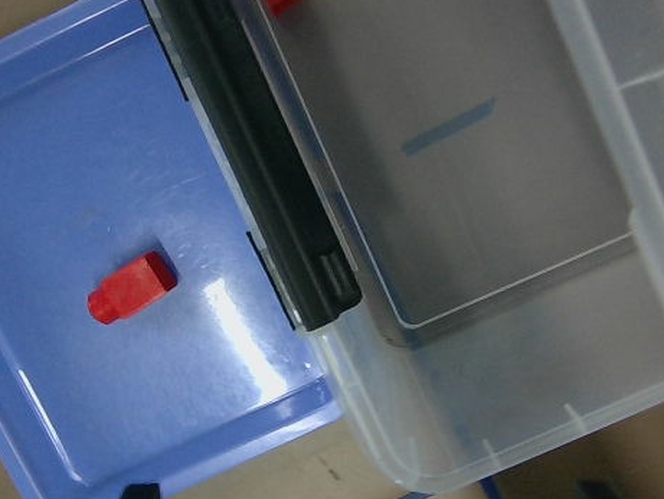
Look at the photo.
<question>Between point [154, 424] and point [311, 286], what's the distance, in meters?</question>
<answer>It comes to 0.252 m.</answer>
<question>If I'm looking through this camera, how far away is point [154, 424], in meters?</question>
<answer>The camera is 0.503 m from point [154, 424].</answer>
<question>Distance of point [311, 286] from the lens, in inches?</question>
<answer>I'd say 12.4 in.</answer>
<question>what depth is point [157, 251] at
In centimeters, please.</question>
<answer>I'd say 48.6 cm.</answer>
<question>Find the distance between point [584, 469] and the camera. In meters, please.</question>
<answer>Its depth is about 0.510 m.</answer>
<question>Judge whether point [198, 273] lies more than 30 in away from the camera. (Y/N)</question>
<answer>N</answer>
